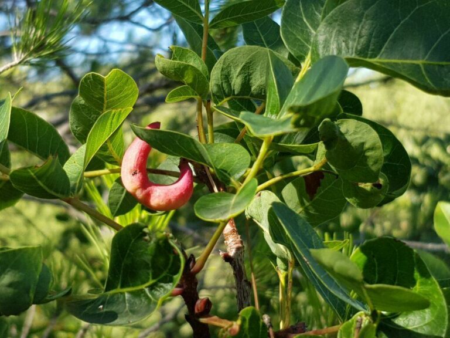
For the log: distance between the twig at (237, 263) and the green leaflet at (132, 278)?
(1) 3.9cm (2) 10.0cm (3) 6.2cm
3

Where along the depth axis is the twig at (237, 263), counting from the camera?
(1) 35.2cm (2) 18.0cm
1

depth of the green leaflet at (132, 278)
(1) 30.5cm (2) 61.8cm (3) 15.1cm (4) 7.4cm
1

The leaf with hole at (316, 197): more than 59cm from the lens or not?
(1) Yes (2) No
2

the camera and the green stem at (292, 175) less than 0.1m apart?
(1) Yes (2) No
2

